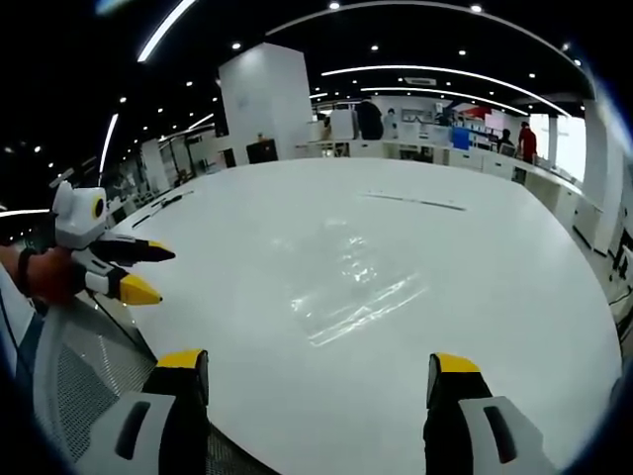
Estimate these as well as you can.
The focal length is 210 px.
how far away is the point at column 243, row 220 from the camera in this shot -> 0.5 m
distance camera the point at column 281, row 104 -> 2.3 m
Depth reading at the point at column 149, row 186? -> 4.4 m
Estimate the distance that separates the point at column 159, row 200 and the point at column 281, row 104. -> 2.1 m
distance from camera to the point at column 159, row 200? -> 1.1 m
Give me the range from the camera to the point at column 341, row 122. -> 2.2 m
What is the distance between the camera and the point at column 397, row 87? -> 4.5 m
